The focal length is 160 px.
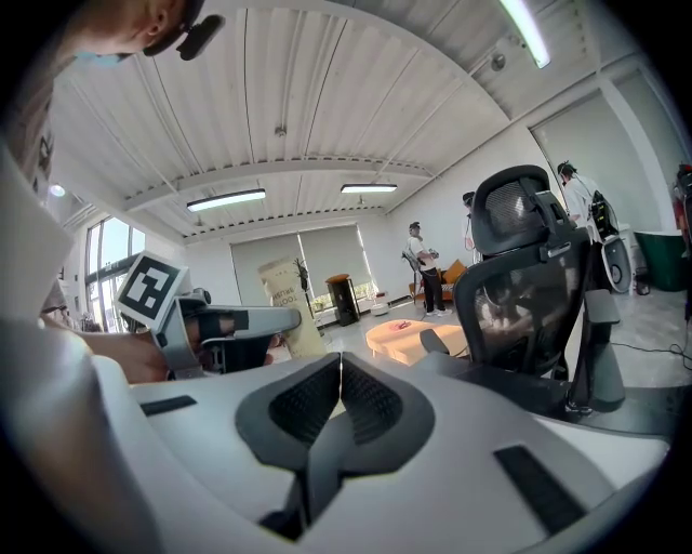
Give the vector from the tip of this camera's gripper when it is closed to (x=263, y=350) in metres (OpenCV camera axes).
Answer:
(-0.089, 0.034, 0.060)

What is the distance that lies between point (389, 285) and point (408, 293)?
0.695 m

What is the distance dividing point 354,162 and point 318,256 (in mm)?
2383

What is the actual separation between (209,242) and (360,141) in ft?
12.767

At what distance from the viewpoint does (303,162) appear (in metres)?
2.078

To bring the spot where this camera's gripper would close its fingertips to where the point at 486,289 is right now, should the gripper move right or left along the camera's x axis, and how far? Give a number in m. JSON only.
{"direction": "right", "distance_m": 0.305}

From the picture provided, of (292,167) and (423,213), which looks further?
(423,213)

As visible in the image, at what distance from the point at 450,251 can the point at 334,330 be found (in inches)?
123.86

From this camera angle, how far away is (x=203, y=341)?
125 mm

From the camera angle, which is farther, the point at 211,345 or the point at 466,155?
the point at 466,155

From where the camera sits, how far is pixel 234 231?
333.5cm

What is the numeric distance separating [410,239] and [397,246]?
208.0cm

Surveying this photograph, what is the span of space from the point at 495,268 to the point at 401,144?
9.384 ft

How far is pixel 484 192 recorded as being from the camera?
288mm

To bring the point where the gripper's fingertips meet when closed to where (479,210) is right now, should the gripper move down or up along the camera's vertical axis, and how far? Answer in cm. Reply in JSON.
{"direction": "up", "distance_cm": 20.6}

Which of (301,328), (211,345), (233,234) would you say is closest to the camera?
(211,345)

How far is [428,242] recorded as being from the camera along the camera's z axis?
3.773 meters

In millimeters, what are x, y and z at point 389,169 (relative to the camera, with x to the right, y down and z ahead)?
(804, -1943, 2641)

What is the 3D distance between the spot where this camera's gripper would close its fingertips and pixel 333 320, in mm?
3955

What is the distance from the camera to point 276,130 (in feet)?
4.705

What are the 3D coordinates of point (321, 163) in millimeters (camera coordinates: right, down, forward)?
(-370, -1682, 2178)

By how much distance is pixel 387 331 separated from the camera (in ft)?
4.980

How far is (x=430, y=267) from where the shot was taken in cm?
262.7

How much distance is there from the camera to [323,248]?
4191 millimetres

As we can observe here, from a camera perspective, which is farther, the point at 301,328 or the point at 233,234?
the point at 233,234

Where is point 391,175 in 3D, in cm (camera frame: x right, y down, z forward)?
(95.5, -206.5, 302.5)

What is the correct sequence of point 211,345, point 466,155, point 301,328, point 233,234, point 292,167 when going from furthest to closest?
point 233,234 → point 466,155 → point 292,167 → point 301,328 → point 211,345
